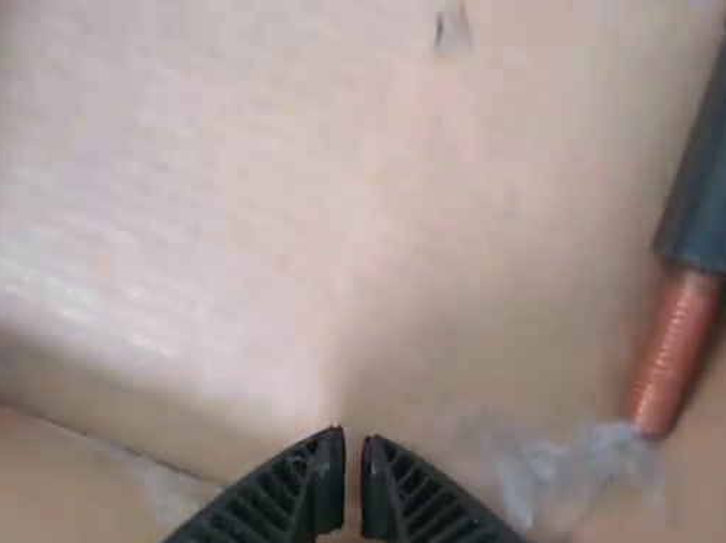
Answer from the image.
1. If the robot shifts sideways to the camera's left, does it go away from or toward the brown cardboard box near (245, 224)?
toward
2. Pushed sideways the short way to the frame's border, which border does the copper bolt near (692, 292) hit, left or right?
right
